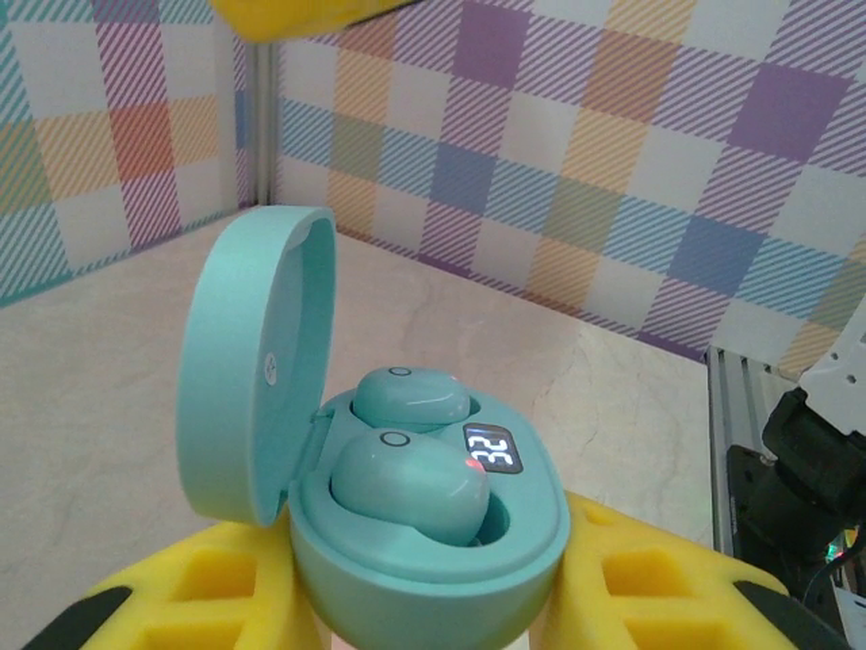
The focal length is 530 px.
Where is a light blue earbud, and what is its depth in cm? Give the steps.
Location: (398, 477)
Opposite edges: (340, 457), (487, 507)
Size in pixels = √((487 - 340)² + (507 - 457)²) = 155 px
True size ≈ 2.0 cm
Depth = focal length × true size / size in pixels = 530 × 2.0 / 155 = 6.8 cm
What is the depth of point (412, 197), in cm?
81.0
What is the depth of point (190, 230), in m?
0.794
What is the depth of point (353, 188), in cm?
84.5
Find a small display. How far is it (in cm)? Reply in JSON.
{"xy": [491, 446], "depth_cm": 8.3}
